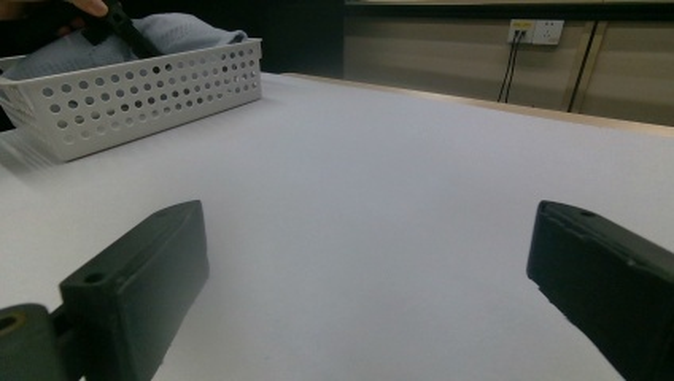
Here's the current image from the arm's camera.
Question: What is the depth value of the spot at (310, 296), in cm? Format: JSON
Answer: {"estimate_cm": 18.9}

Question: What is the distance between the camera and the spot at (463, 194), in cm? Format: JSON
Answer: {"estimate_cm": 26.9}

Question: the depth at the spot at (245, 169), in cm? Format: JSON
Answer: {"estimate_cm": 32.3}

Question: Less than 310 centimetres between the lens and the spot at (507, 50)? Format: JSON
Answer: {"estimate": true}

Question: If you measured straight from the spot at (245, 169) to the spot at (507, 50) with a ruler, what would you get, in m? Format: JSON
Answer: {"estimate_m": 1.370}

